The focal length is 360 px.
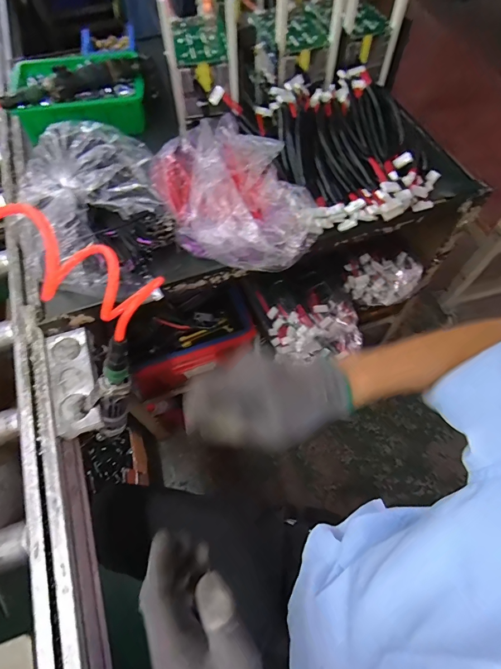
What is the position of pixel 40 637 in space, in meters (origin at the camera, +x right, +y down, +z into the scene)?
(-0.210, 0.303, 0.359)

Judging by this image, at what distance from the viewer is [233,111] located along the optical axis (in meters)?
0.649

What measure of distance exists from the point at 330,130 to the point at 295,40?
0.582 feet

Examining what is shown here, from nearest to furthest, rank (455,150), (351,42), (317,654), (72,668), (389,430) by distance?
(72,668)
(317,654)
(351,42)
(389,430)
(455,150)

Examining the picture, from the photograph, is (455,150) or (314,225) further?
(455,150)

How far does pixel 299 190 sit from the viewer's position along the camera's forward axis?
54.9 cm

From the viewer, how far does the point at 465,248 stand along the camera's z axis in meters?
1.088

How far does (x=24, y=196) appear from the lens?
1.801ft

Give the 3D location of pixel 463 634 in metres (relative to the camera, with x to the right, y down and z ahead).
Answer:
(0.121, 0.170, 0.203)

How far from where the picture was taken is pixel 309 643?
0.405 meters

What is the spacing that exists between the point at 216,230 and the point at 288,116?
27.1 centimetres

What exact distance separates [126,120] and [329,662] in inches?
34.25

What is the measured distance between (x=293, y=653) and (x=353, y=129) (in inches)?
29.80

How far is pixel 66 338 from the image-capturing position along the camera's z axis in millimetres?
531

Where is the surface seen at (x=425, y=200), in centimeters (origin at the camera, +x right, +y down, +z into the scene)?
(29.2, -22.4, 59.8)

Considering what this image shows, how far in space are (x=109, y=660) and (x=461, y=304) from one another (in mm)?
1346

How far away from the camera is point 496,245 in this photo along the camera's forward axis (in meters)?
1.021

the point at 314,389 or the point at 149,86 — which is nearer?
the point at 314,389

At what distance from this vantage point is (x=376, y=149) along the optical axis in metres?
0.603

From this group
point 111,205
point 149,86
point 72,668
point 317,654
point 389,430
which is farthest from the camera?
point 389,430

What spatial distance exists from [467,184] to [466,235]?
47.3cm

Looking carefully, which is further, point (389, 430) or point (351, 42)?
point (389, 430)

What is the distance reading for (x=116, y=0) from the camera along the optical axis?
1.194 metres
